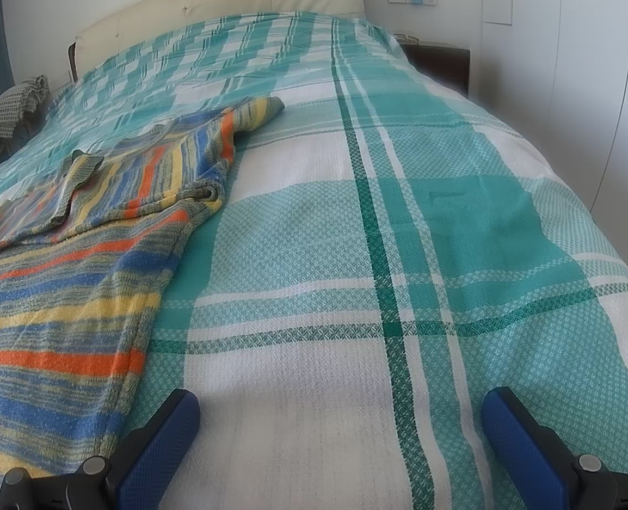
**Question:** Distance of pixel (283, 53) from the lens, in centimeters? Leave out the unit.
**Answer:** 96.2

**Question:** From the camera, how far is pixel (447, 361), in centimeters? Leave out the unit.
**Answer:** 9.7

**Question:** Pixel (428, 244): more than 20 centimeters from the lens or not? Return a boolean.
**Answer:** False

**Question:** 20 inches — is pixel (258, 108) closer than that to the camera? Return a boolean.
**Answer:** True

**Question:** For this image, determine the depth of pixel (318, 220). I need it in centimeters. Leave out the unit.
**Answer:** 15.8

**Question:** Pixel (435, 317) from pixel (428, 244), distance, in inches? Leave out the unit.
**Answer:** 1.4

